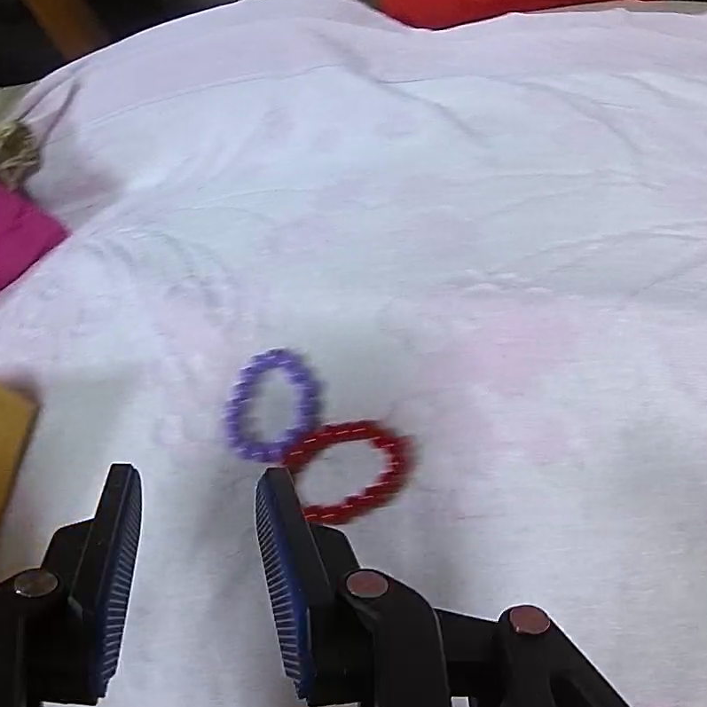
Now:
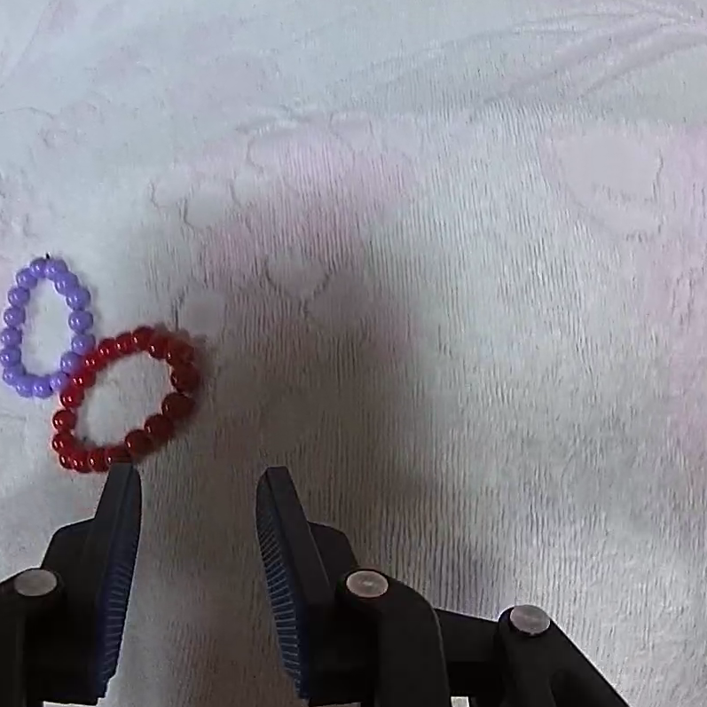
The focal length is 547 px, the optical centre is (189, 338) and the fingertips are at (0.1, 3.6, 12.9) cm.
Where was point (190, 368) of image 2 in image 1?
[399, 457]
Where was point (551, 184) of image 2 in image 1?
[664, 360]
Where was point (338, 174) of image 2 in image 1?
[526, 333]
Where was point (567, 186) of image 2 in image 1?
[674, 363]
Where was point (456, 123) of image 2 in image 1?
[608, 308]
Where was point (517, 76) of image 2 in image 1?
[653, 273]
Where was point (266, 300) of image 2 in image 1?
[465, 417]
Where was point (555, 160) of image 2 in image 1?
[670, 343]
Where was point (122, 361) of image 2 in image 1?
[342, 444]
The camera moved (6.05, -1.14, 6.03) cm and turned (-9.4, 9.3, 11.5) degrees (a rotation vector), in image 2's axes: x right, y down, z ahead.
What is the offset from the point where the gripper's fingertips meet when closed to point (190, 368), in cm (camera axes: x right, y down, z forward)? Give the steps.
Same point in image 1: (399, 457)
Lens distortion: too large to triangulate
Depth by eye ≈ 17.9 cm
Right of the camera = (x - centre x) · depth / focal length = (190 - 189) · 17.9 / 547 = 0.0 cm
Down from the camera = (y - centre y) · depth / focal length = (368 - 338) · 17.9 / 547 = 1.0 cm
From the fingertips = (right, down, depth) - fingertips = (0.0, 1.0, 17.9) - (0.1, 3.6, 12.9) = (-0.1, -2.6, 5.0) cm
Between the fingers? no
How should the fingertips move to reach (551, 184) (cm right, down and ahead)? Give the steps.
Same point in image 1: (664, 360)
Lens distortion: too large to triangulate
Depth by eye ≈ 13.4 cm
Right of the camera ≈ 10.9 cm
Down from the camera ≈ -4.7 cm
From the fingertips = (right, down, depth) - fingertips = (10.9, -4.7, 13.4) - (0.1, 3.6, 12.9) = (10.8, -8.3, 0.5) cm
Between the fingers? no
